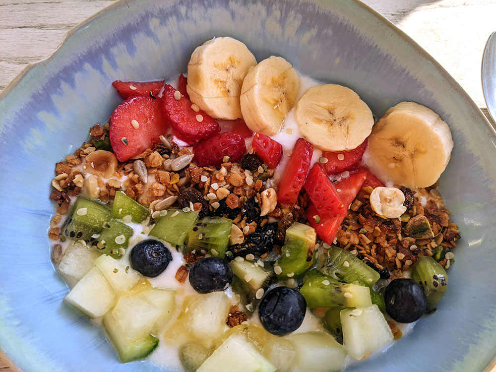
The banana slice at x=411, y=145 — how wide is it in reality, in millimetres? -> The real width of the banana slice at x=411, y=145 is roughly 31 mm.
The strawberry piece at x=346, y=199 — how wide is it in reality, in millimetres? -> The real width of the strawberry piece at x=346, y=199 is roughly 13 mm.
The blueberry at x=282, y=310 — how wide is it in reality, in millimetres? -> The real width of the blueberry at x=282, y=310 is roughly 16 mm.
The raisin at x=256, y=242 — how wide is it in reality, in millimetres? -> The real width of the raisin at x=256, y=242 is roughly 8 mm.
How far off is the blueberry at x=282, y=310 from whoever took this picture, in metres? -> Seen from the camera, the blueberry at x=282, y=310 lies at a depth of 0.172 m.
